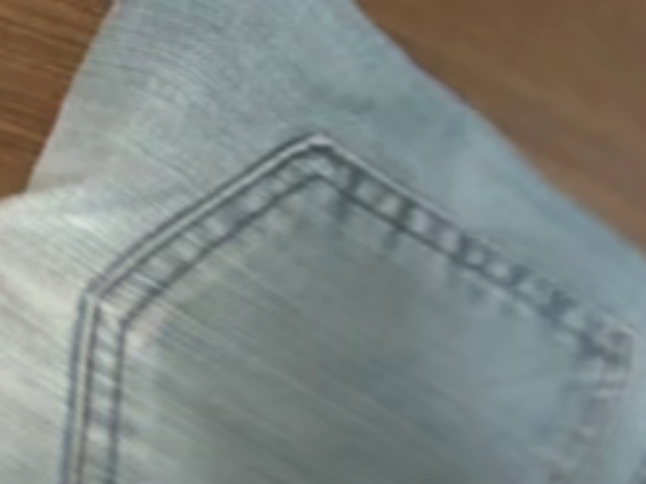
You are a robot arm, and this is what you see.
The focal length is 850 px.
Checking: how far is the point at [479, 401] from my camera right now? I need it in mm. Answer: 266 millimeters.
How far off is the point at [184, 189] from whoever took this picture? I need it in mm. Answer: 213 millimeters.
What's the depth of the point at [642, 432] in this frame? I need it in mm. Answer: 297 millimeters.
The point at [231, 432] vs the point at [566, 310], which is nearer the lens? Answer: The point at [231, 432].
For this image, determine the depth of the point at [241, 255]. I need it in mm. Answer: 222 millimeters.
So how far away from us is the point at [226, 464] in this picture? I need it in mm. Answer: 224 millimeters.
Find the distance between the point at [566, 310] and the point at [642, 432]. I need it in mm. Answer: 55 millimeters.
